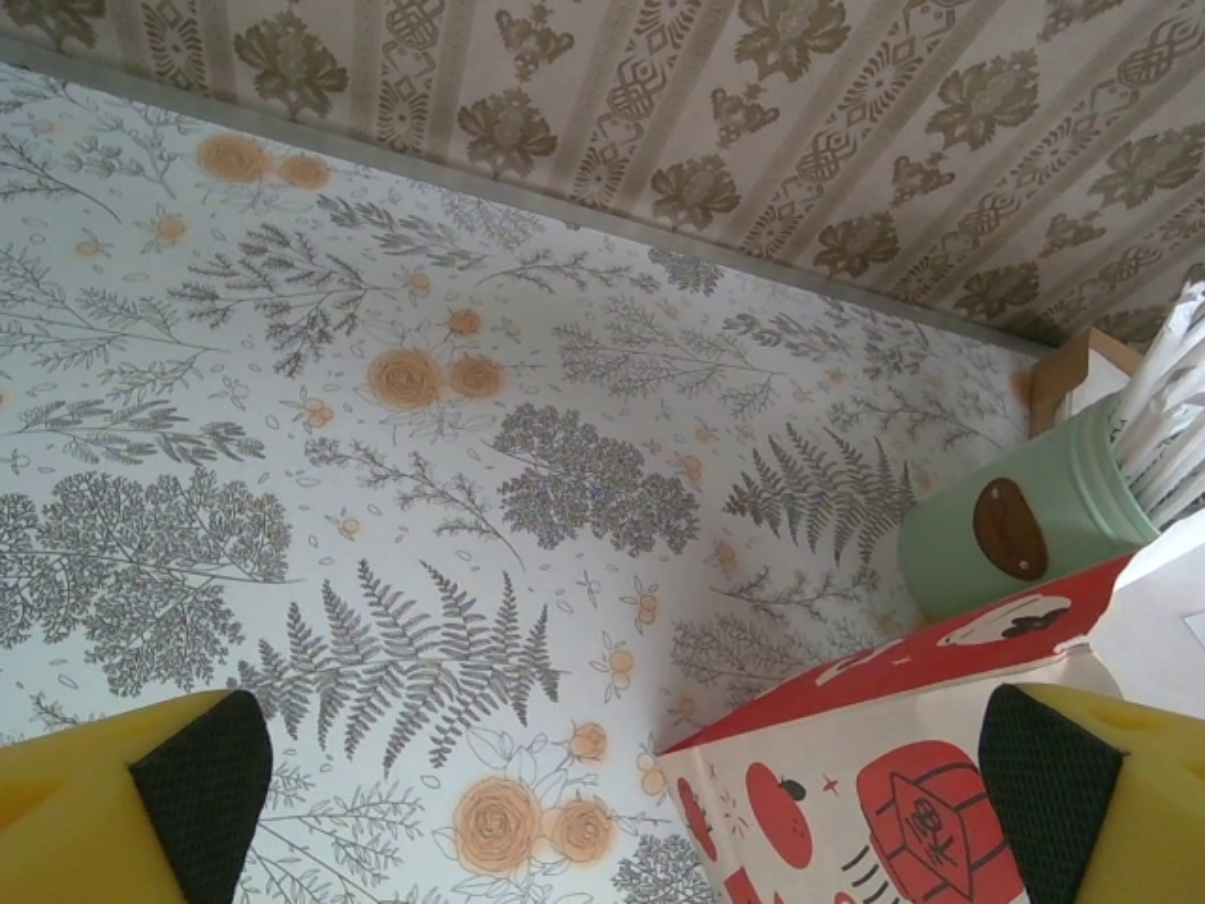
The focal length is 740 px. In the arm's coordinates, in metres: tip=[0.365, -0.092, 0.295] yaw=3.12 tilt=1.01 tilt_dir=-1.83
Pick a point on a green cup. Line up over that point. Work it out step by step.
Green cup: at (1051, 509)
Where the gripper would land: (401, 827)
Gap right in the image ≈ 0.299 m
Gap up in the image ≈ 0.144 m
Image right, in the arm's axes = (cos(yaw), sin(yaw)) = (cos(3.12), sin(3.12)) = (-1.000, 0.022)
Image up, in the arm's axes = (-sin(yaw), cos(yaw)) = (-0.022, -1.000)
Move = gap right × image right + gap up × image up = 0.299 × (-1.000, 0.022) + 0.144 × (-0.022, -1.000) = (-0.302, -0.137) m
Goal = tip + move = (0.365, -0.092) + (-0.302, -0.137) = (0.063, -0.229) m
Distance to move = √((-0.302)² + (-0.137)²) = 0.332 m
Already lined up (within 0.02 m)? 0.332 ≥ 0.02, so no
